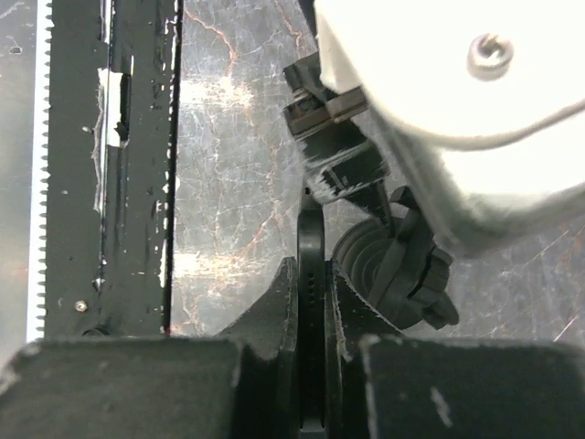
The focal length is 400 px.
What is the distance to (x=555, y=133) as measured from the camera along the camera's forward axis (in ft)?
0.144

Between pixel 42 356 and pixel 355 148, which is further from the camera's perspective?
pixel 355 148

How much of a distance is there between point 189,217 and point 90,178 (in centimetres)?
9.9

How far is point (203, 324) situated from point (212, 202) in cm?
11.9

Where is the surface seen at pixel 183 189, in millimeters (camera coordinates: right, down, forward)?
(-104, -29, 388)

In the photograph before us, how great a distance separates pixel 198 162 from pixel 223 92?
7.1 cm

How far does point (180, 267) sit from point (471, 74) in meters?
0.373

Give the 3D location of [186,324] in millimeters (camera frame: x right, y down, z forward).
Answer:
(-103, 102, 392)

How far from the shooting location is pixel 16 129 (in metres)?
0.386

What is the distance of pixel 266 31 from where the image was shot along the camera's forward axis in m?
0.382

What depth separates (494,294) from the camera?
386 mm

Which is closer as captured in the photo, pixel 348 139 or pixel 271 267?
pixel 348 139

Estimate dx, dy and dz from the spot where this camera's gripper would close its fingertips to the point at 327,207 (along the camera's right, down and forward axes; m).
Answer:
(0.027, -0.029, 0.237)

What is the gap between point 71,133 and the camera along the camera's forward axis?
15.15 inches

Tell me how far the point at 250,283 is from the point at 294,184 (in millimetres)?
106

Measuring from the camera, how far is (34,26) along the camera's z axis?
0.382 m

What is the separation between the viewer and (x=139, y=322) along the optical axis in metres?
0.392

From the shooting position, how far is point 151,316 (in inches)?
15.45

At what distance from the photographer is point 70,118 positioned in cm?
38.4

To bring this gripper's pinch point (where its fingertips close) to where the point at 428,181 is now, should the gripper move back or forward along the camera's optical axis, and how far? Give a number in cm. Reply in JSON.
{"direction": "back", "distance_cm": 9.4}

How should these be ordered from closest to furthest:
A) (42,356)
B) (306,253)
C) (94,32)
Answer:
(42,356) < (306,253) < (94,32)

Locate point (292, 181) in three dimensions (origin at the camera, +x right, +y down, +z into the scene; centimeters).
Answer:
(0.1, -3.7, 38.6)

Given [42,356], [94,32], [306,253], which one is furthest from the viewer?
[94,32]

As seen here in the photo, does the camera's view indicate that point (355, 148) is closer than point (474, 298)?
Yes

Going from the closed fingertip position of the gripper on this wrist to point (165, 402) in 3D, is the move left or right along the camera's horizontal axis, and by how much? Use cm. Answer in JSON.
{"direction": "left", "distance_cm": 1.8}

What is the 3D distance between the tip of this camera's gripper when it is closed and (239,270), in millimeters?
250
